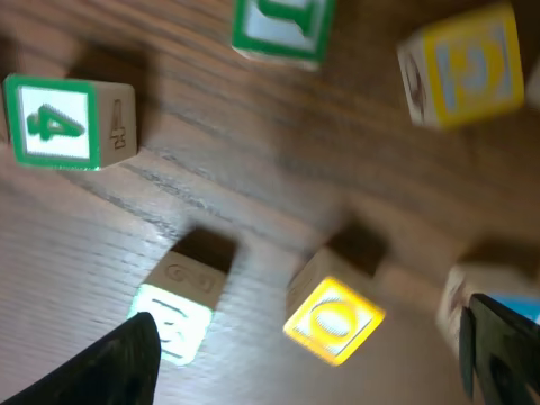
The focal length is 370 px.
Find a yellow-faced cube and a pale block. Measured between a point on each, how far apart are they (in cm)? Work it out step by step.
Yellow-faced cube: at (334, 318), depth ≈ 14.2 cm
Pale block: at (72, 116), depth ≈ 12.1 cm
Gap across the image ≈ 11.6 cm
Depth gap = 14.2 − 12.1 = 2.1 cm
Total distance = √(gap across the image² + depth gap²) = √(11.6² + 2.1²) = 11.8 cm
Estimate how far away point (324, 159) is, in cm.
15.6
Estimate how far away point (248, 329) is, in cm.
17.9
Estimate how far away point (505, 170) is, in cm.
15.7
